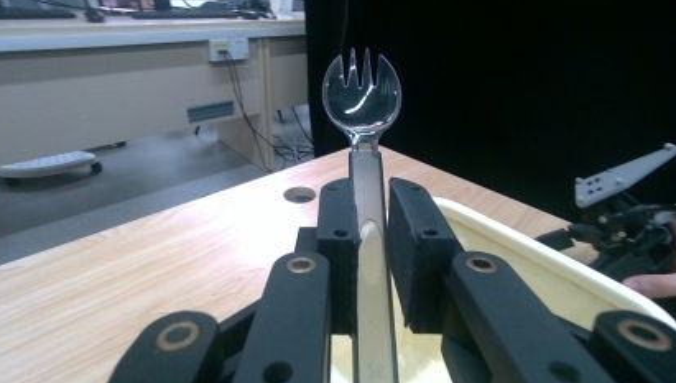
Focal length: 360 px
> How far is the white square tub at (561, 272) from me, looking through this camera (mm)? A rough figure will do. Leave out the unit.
210
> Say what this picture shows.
A black robotic gripper holds a spork-like utensil upright over a wooden table and a pale tub.
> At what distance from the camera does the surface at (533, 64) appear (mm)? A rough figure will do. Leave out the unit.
963
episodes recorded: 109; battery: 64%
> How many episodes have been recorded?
109 episodes
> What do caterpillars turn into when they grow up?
Caterpillars turn into butterflies or moths.
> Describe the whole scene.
Black gripper fingers hold a utensil with a clear, pronged head above a light wood table, with a cream-coloured tub underneath. On the right, part of a hand is next to a black and grey mechanical device in front of a dark backdrop. Behind the table on the left are a long desk, some loose cables and a grey floor.
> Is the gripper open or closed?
The gripper is closed around the handle of a utensil.
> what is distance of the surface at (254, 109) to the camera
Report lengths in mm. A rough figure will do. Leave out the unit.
1693
